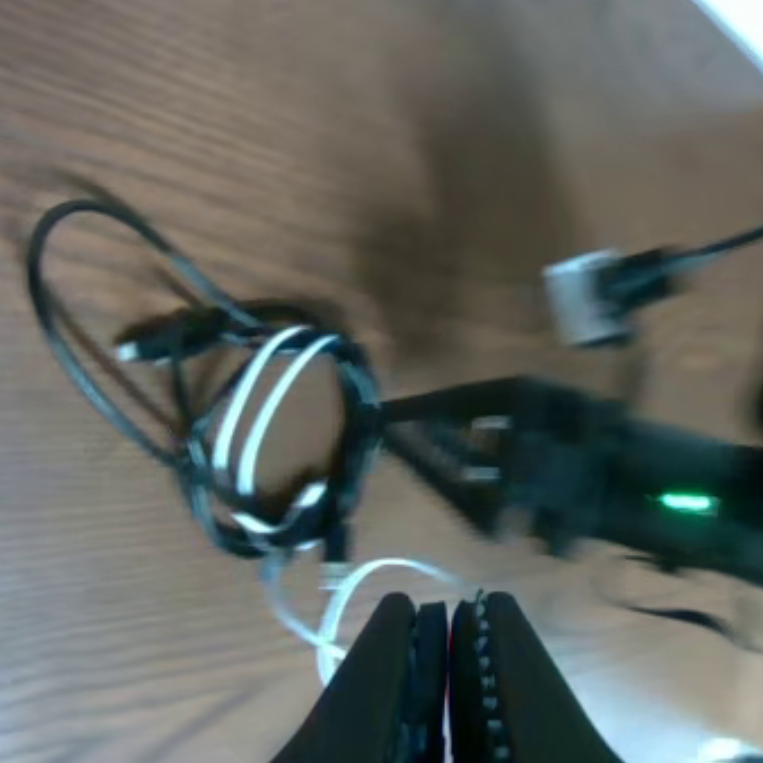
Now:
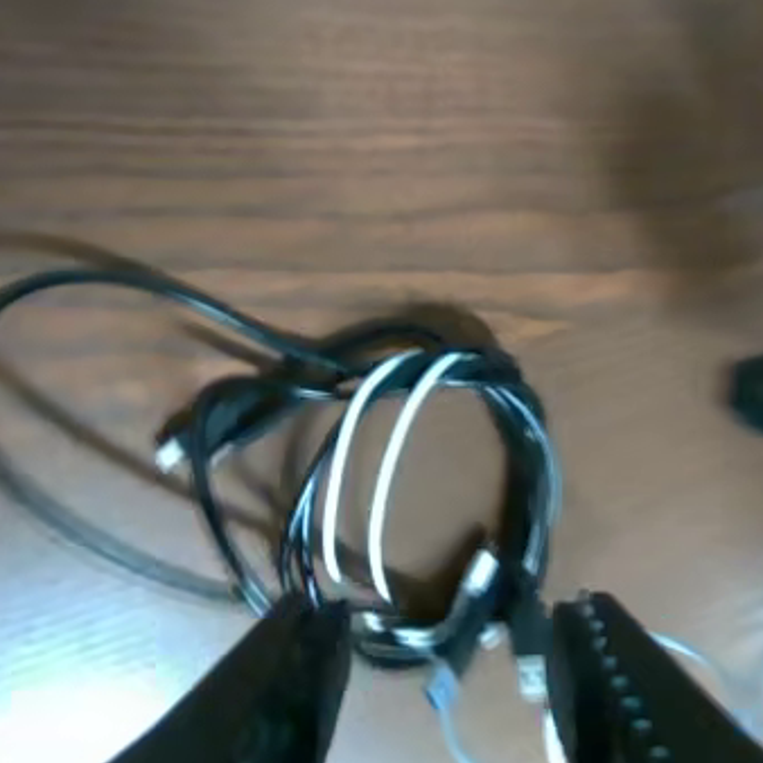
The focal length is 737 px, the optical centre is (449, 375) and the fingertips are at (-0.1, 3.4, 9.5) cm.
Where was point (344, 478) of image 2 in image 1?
[246, 404]
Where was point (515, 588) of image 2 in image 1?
[334, 511]
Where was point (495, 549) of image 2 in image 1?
[326, 480]
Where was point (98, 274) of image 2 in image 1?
[113, 211]
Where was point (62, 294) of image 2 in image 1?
[85, 218]
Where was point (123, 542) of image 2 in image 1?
[106, 397]
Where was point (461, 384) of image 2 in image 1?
[331, 358]
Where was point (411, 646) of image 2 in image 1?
[254, 537]
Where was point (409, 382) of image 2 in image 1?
[299, 347]
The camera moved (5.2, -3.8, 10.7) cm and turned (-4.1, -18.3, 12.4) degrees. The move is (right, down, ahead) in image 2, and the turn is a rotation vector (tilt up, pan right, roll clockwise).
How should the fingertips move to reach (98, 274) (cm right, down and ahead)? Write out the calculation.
Same point in image 1: (113, 211)
Lens distortion: small
Without the rotation = (113, 211) rotated by (4.1, 18.3, -12.4) degrees = (335, 219)
Parallax in x = 335 - 98 = 237 px
Pixels from centre = 335 - 449 = -114 px
Depth = (focal length * move right - pixels from centre * move ahead) / parallax = (737 * 5.2 - (-114) * 10.7) / 237 = (3832.4 - (-1219.8)) / 237 = 5052.2 / 237 = 21.3 cm
Right of the camera = (x - centre x) * depth / focal length = (98 - 449) * 21.3 / 737 = -10.1 cm
Down from the camera = (y - centre y) * depth / focal length = (274 - 375) * 21.3 / 737 = -2.9 cm
Offset = (right, down, depth) - fingertips = (-10.1, -2.9, 21.3) - (-0.1, 3.4, 9.5) = (-10.0, -6.3, 11.8) cm
Would the fingertips close on that exact spot? no
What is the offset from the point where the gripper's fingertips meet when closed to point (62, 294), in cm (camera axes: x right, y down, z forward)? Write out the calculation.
Same point in image 1: (85, 218)
Lens distortion: small
Without the rotation = (85, 218) rotated by (4.1, 18.3, -12.4) degrees = (314, 232)
Parallax in x = 314 - 62 = 252 px
Pixels from centre = 314 - 449 = -135 px
Depth = (focal length * move right - pixels from centre * move ahead) / parallax = (737 * 5.2 - (-135) * 10.7) / 252 = (3832.4 - (-1444.5)) / 252 = 5276.9 / 252 = 20.9 cm
Right of the camera = (x - centre x) * depth / focal length = (62 - 449) * 20.9 / 737 = -11.0 cm
Down from the camera = (y - centre y) * depth / focal length = (294 - 375) * 20.9 / 737 = -2.3 cm
Offset = (right, down, depth) - fingertips = (-11.0, -2.3, 20.9) - (-0.1, 3.4, 9.5) = (-10.9, -5.7, 11.4) cm
Would the fingertips close on that exact spot? no
